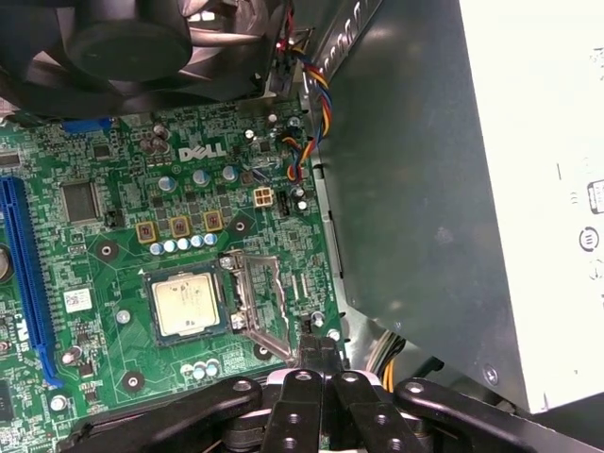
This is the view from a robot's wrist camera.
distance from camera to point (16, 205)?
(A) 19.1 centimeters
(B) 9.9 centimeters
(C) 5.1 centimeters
A
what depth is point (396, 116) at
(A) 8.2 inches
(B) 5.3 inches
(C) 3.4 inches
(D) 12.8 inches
B
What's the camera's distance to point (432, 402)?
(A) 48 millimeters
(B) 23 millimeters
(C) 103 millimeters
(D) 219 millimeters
C
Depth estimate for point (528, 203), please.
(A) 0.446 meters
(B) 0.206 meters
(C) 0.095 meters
C
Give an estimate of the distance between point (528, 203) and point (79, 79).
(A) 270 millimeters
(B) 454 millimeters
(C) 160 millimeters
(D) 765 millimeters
C
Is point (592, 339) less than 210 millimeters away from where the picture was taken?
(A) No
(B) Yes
B
